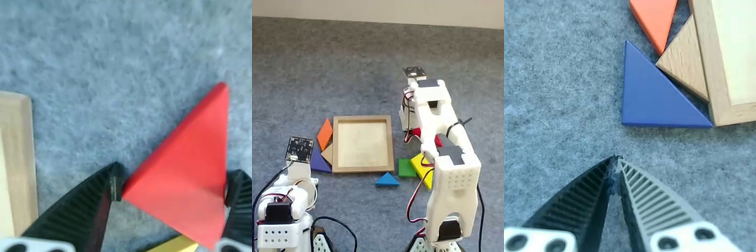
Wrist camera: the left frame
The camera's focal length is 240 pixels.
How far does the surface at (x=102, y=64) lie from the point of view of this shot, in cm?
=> 9.4
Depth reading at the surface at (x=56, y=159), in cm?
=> 11.5
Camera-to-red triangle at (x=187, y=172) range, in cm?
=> 10.5
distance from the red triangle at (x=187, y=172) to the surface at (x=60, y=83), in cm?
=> 6.7
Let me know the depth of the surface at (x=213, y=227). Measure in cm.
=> 11.9
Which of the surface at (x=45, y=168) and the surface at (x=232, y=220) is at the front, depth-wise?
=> surface at (x=232, y=220)
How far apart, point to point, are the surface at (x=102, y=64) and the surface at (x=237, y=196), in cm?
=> 7.5
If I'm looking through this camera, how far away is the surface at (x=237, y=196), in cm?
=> 9.3
